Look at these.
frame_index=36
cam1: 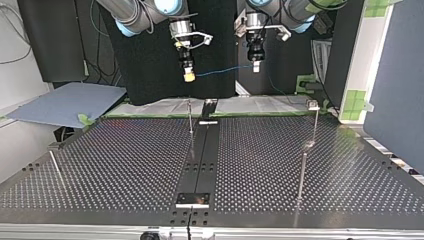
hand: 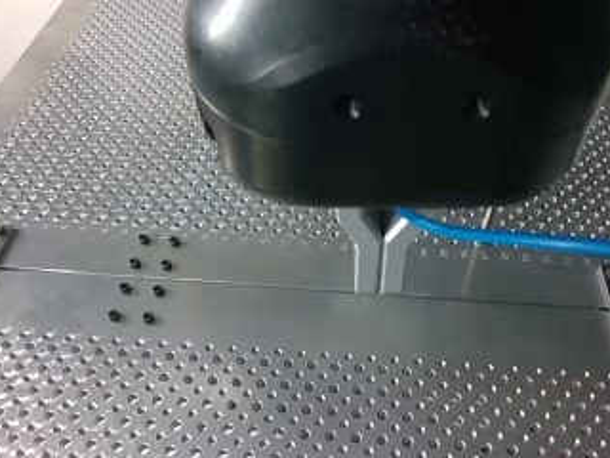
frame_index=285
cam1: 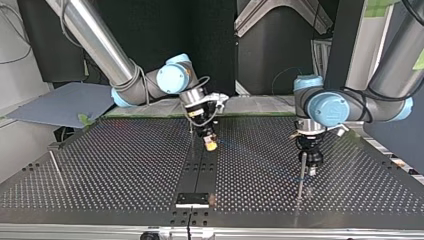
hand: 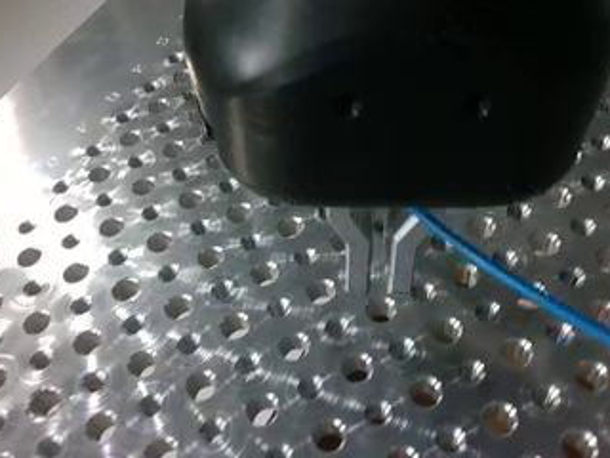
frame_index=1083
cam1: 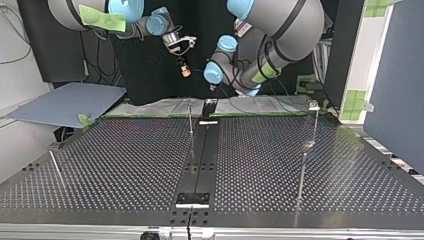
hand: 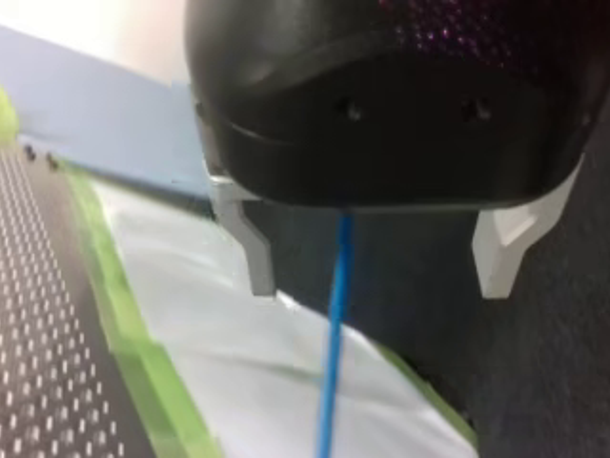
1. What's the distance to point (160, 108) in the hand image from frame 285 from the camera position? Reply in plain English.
The camera is separated from point (160, 108) in the hand image from frame 285 by 247 mm.
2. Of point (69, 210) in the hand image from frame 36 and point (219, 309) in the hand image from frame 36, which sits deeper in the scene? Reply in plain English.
Measured from the camera, the farther of point (69, 210) in the hand image from frame 36 and point (219, 309) in the hand image from frame 36 is point (69, 210) in the hand image from frame 36.
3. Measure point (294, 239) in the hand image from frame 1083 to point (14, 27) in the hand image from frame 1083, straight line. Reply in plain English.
The distance separating point (294, 239) in the hand image from frame 1083 and point (14, 27) in the hand image from frame 1083 is roughly 734 mm.
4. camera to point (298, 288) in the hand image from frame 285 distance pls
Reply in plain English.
The camera depth at point (298, 288) in the hand image from frame 285 is 183 mm.
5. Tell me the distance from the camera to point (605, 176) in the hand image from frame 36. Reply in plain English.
The estimated depth of point (605, 176) in the hand image from frame 36 from the camera is 636 mm.
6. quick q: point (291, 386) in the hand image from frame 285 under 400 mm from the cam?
yes
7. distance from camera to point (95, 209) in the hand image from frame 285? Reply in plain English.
From where the picture was taken, point (95, 209) in the hand image from frame 285 is about 215 mm away.
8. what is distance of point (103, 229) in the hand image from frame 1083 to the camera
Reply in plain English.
Along the camera's viewing axis, point (103, 229) in the hand image from frame 1083 is 690 mm out.
